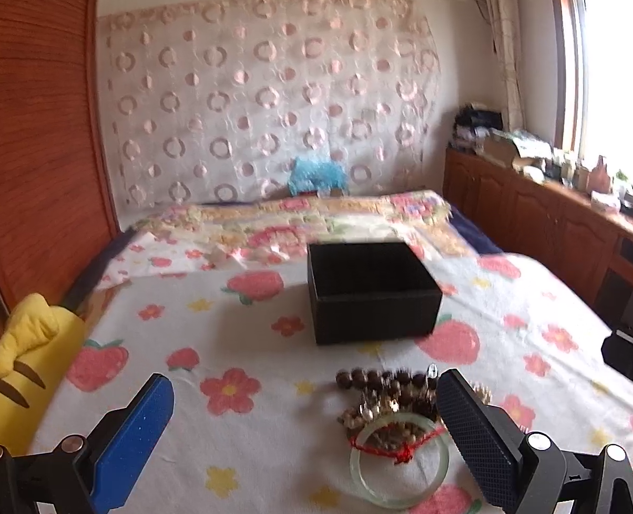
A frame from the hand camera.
### Which is the far one, point (225,75) or point (369,374)?
My answer is point (225,75).

### Looking at this photo, what's the depth of point (531,63)?
Looks like 60.0 in.

### Which is nearer to the camera, would you say: point (106,184) or point (524,265)?
Point (524,265), by the look of it.

### What's the distance from my viewpoint to point (582,245)?
It's roughly 42.8 in from the lens.

### How far into the scene is point (276,161), counting from the camera?
It's about 82.9 in away.

